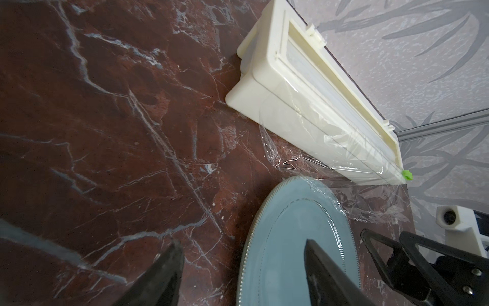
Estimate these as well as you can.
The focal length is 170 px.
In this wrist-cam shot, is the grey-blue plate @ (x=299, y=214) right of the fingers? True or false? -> True
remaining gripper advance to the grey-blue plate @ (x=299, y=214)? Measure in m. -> ~0.101 metres
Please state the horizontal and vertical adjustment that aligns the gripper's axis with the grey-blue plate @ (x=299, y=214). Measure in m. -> Right 0.072 metres, down 0.078 metres
